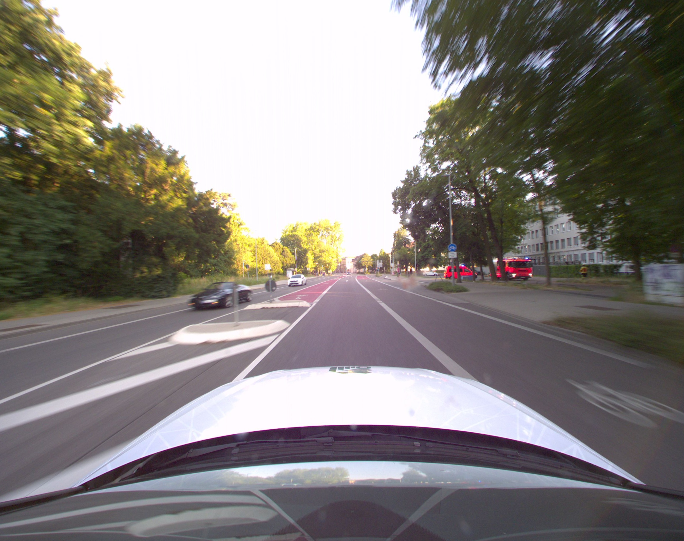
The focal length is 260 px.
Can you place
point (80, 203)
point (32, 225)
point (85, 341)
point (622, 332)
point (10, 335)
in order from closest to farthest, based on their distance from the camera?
1. point (622, 332)
2. point (85, 341)
3. point (10, 335)
4. point (32, 225)
5. point (80, 203)

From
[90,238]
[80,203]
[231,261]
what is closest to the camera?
[90,238]

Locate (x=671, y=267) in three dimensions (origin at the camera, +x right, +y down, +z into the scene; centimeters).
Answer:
(1124, -6, 887)

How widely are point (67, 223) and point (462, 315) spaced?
1884cm

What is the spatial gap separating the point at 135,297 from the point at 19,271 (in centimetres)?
592

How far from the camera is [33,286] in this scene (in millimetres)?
12385

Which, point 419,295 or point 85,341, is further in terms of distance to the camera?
point 419,295

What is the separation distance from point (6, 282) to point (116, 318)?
4035mm

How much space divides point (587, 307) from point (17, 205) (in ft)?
77.1

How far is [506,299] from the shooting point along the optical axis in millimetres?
12589

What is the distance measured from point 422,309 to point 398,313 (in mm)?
1539

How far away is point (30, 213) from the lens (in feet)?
38.0

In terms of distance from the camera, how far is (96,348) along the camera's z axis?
19.3ft

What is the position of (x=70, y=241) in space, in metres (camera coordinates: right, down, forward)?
(-13.71, -1.37, 12.71)

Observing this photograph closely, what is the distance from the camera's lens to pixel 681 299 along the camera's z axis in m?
8.61

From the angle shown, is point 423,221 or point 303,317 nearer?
point 303,317

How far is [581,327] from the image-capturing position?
606cm

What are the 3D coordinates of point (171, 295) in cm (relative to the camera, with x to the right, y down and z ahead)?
(-1304, 193, 1905)

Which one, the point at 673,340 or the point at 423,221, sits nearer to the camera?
the point at 673,340

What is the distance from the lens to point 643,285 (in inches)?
393

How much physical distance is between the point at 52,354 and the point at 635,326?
11958 millimetres

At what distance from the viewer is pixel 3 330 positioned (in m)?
8.51

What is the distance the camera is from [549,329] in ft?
21.6
